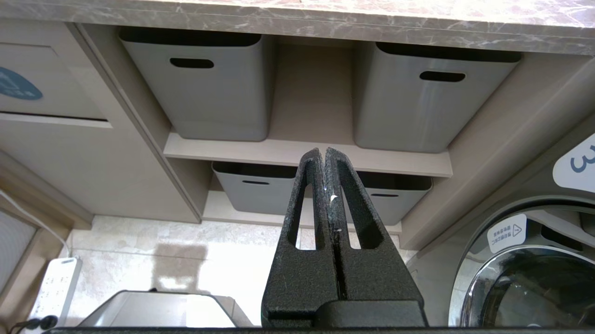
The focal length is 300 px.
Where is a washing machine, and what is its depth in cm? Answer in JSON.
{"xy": [503, 274], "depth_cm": 56.1}
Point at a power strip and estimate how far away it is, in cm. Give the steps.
Position in the image: (58, 284)
Endpoints: (40, 285), (73, 294)
Size in the image = sqrt((73 - 40)^2 + (294 - 285)^2) = 34 px
True size: about 10.8 cm
Depth = focal length * true size / size in the image = 300 * 10.8 / 34 = 95.3 cm
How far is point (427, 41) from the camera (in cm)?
37.0
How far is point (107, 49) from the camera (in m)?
0.511
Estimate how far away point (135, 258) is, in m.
1.048
